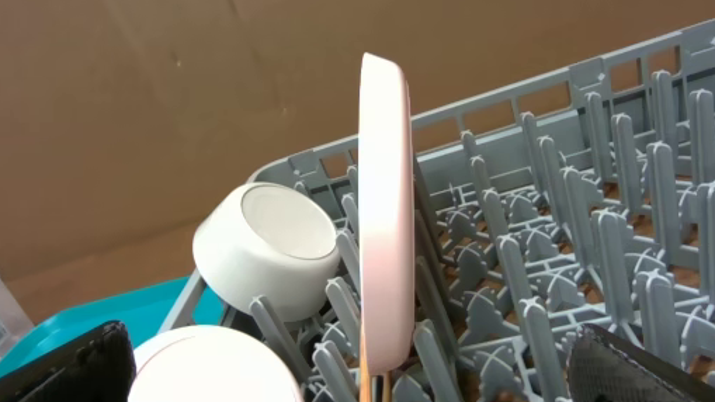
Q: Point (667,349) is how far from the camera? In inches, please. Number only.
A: 8.9
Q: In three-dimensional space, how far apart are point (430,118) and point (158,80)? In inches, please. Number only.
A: 14.8
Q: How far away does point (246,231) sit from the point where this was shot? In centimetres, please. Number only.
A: 31.7
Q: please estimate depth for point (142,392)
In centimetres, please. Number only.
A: 20.2
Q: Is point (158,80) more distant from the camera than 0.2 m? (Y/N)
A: Y
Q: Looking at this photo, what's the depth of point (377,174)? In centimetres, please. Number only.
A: 18.6
